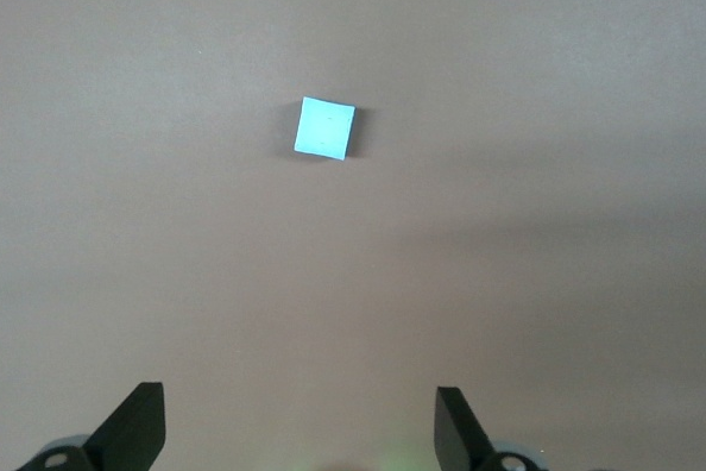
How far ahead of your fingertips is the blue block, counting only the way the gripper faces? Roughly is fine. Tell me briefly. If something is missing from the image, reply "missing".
Still 37 cm.
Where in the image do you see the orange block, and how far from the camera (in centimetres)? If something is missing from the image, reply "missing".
missing
